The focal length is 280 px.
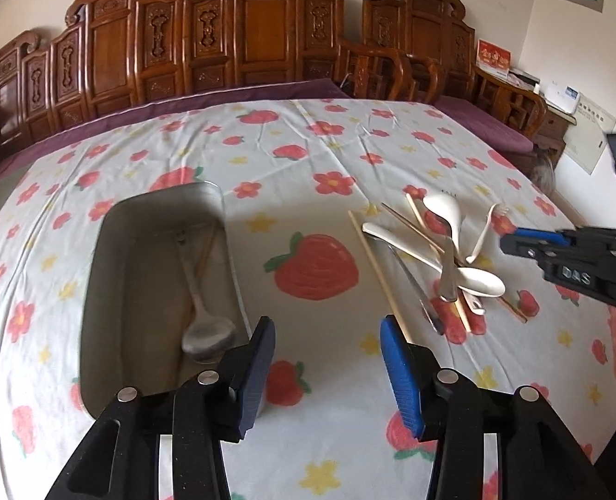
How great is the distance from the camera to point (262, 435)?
15.6cm

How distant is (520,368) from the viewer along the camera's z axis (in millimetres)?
184

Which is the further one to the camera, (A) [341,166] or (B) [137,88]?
(B) [137,88]

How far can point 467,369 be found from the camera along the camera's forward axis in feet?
0.62

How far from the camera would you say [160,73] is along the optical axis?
898mm

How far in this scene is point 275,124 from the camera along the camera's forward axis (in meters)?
0.47

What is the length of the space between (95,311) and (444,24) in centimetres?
169.5

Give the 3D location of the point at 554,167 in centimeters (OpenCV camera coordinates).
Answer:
(154.2, -53.4, 123.3)

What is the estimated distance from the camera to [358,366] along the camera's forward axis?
0.19 meters

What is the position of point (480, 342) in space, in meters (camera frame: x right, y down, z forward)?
(0.148, 0.081, 0.205)

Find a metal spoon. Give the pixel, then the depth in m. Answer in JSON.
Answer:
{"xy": [200, 307], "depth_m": 0.216}

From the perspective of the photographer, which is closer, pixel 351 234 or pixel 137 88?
pixel 351 234

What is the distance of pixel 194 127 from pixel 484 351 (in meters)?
0.55

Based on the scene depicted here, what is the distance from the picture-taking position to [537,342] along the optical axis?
0.655 ft

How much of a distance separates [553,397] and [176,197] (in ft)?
1.33

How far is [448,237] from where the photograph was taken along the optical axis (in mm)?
284

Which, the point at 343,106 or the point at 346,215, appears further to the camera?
the point at 343,106

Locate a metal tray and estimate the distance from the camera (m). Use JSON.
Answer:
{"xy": [99, 261], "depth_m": 0.189}

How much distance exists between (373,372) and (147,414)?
0.16m
